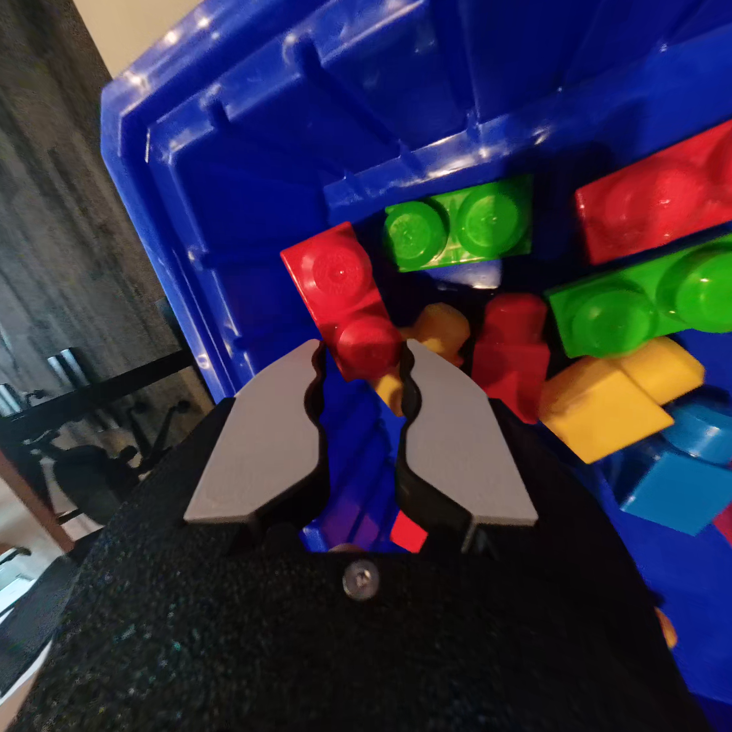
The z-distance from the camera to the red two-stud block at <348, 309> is 124 mm.
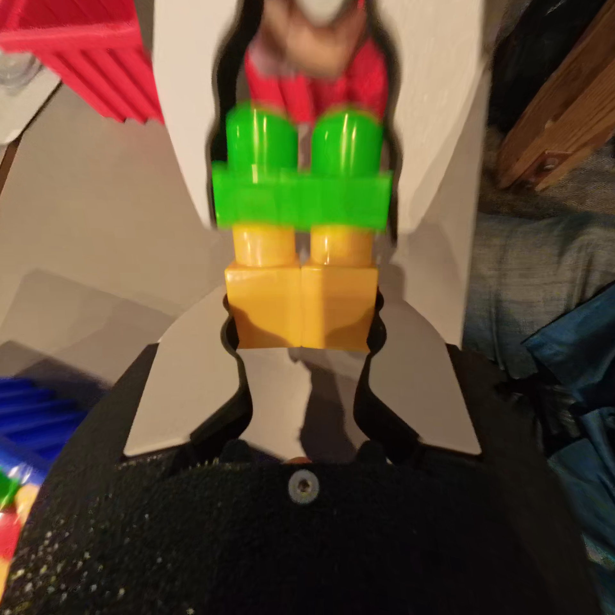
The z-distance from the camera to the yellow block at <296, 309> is 112 mm.
